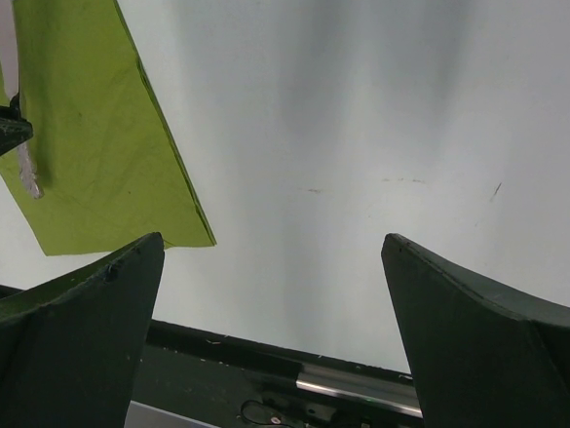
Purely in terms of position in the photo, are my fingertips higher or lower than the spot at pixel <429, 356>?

The fingertips are higher in the photo.

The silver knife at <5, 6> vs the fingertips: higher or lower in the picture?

The silver knife at <5, 6> is higher in the picture.

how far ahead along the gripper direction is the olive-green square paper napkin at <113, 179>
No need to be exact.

Something like 12cm.

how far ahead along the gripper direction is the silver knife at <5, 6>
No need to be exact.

Something like 17cm.

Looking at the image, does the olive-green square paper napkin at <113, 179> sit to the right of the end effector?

nope

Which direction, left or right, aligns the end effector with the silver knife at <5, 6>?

Left, judging by the image.

